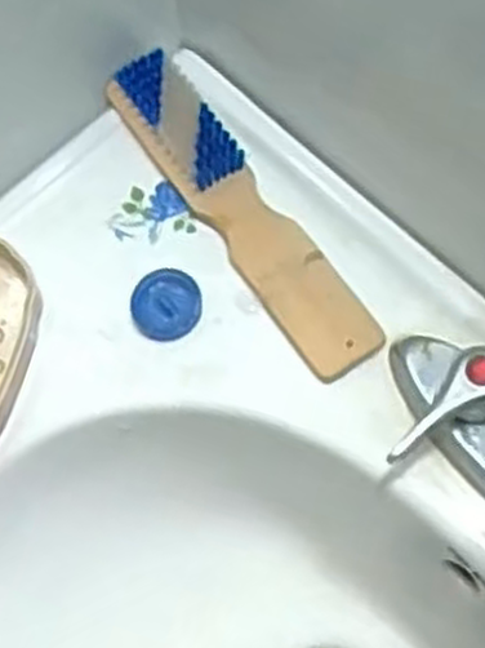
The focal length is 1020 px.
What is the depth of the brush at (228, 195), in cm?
53.9
